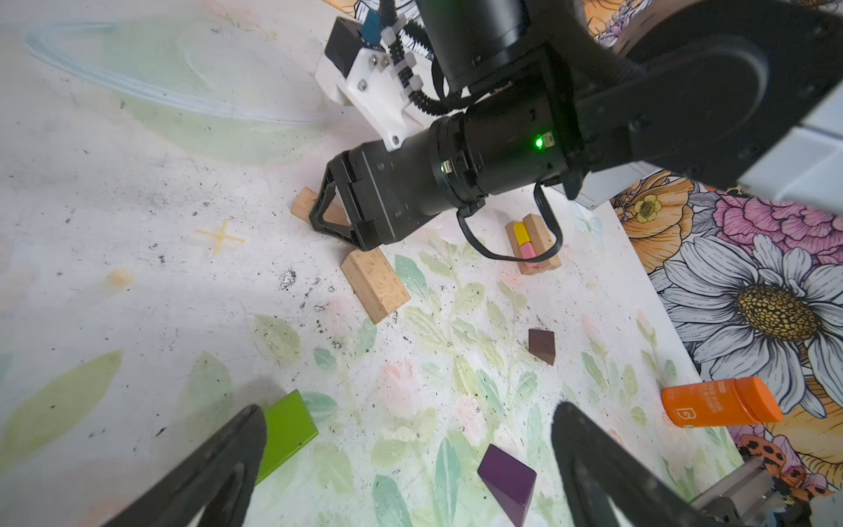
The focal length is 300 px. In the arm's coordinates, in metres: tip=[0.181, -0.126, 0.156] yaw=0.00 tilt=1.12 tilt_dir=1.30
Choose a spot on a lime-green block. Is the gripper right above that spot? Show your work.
Lime-green block: at (291, 429)
Going straight down, the gripper lands at: (312, 444)
Offset right in the image ≈ -0.014 m
Offset up in the image ≈ 0.007 m
Image right, in the arm's axes = (cos(yaw), sin(yaw)) = (cos(0.00), sin(0.00)) = (1.000, 0.000)
Image up, in the arm's axes = (-sin(yaw), cos(yaw)) = (0.000, 1.000)
Move = offset right × image right + offset up × image up = -0.014 × (1.000, 0.000) + 0.007 × (0.000, 1.000) = (-0.014, 0.007) m
Goal = tip + move = (0.181, -0.126) + (-0.014, 0.007) = (0.167, -0.119) m
Distance to move = √((-0.014)² + 0.007²) = 0.016 m
Lined up (within 0.02 m)? 0.016 < 0.02, so yes
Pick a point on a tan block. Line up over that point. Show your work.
Tan block: at (382, 293)
Going straight down, the gripper lands at: (312, 444)
Offset right in the image ≈ 0.040 m
Offset up in the image ≈ 0.103 m
Image right, in the arm's axes = (cos(yaw), sin(yaw)) = (cos(0.00), sin(0.00)) = (1.000, 0.000)
Image up, in the arm's axes = (-sin(yaw), cos(yaw)) = (0.000, 1.000)
Move = offset right × image right + offset up × image up = 0.040 × (1.000, 0.000) + 0.103 × (0.000, 1.000) = (0.040, 0.103) m
Goal = tip + move = (0.181, -0.126) + (0.040, 0.103) = (0.221, -0.023) m
Distance to move = √(0.040² + 0.103²) = 0.110 m
Lined up to begin with (within 0.02 m)? 0.110 ≥ 0.02, so no
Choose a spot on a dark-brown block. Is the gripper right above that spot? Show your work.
Dark-brown block: at (542, 339)
Going straight down, the gripper lands at: (312, 444)
Offset right in the image ≈ 0.261 m
Offset up in the image ≈ 0.105 m
Image right, in the arm's axes = (cos(yaw), sin(yaw)) = (cos(0.00), sin(0.00)) = (1.000, 0.000)
Image up, in the arm's axes = (-sin(yaw), cos(yaw)) = (0.000, 1.000)
Move = offset right × image right + offset up × image up = 0.261 × (1.000, 0.000) + 0.105 × (0.000, 1.000) = (0.261, 0.105) m
Goal = tip + move = (0.181, -0.126) + (0.261, 0.105) = (0.442, -0.021) m
Distance to move = √(0.261² + 0.105²) = 0.281 m
Lined up (within 0.02 m)? 0.281 ≥ 0.02, so no
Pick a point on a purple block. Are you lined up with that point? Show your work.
Purple block: at (507, 476)
Going straight down, the gripper lands at: (312, 444)
Offset right in the image ≈ 0.169 m
Offset up in the image ≈ -0.019 m
Image right, in the arm's axes = (cos(yaw), sin(yaw)) = (cos(0.00), sin(0.00)) = (1.000, 0.000)
Image up, in the arm's axes = (-sin(yaw), cos(yaw)) = (0.000, 1.000)
Move = offset right × image right + offset up × image up = 0.169 × (1.000, 0.000) + (-0.019) × (0.000, 1.000) = (0.169, -0.019) m
Goal = tip + move = (0.181, -0.126) + (0.169, -0.019) = (0.350, -0.145) m
Distance to move = √(0.169² + (-0.019)²) = 0.170 m
Lined up (within 0.02 m)? 0.170 ≥ 0.02, so no
